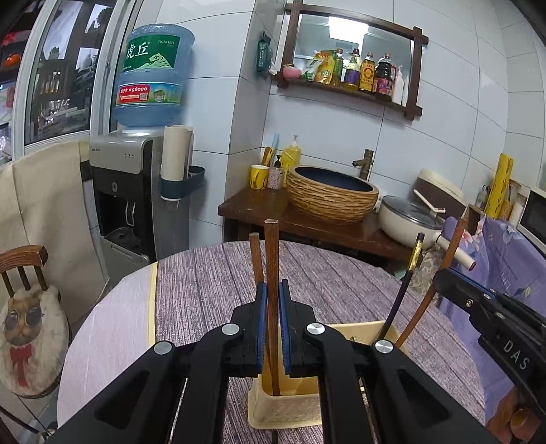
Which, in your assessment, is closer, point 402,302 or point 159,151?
point 402,302

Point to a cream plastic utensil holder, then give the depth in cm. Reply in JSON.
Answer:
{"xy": [286, 407], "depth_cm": 12.8}

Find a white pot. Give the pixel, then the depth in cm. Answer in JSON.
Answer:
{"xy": [405, 221], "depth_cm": 65.3}

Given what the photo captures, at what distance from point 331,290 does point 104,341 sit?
45.6 centimetres

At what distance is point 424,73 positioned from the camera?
0.74 meters

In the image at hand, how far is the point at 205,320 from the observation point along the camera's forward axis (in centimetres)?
32.8

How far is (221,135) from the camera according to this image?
748 mm

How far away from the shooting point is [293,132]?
105.4cm

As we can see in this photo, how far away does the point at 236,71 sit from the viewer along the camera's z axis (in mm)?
638

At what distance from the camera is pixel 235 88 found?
0.67 m

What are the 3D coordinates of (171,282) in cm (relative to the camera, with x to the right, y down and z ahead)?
(-20.1, 11.9, 39.0)

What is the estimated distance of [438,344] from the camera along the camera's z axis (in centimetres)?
31.1

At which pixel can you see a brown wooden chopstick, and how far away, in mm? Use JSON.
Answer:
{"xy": [271, 258], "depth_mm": 116}

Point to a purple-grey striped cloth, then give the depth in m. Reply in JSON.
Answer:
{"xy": [207, 287], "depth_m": 0.403}

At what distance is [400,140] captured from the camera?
930 millimetres

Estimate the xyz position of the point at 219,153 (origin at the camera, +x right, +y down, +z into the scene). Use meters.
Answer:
(-0.197, -0.257, 0.775)

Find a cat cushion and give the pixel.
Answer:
[24,329]

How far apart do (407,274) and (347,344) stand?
163mm

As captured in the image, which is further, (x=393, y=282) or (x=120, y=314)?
(x=393, y=282)

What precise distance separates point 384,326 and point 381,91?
0.98 m

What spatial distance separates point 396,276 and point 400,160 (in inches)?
23.65

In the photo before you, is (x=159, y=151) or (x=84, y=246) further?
(x=84, y=246)

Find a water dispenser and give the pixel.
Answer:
[139, 190]
